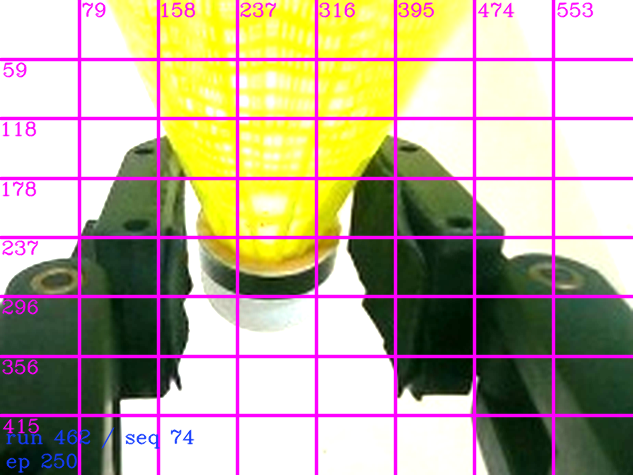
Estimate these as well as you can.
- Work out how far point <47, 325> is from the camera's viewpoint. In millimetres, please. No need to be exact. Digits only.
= 62
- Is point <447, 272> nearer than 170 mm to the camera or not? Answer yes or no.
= Yes
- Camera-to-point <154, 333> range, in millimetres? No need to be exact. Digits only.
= 79
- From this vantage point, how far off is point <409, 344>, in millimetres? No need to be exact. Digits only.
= 86
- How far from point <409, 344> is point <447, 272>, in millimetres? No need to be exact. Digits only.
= 12
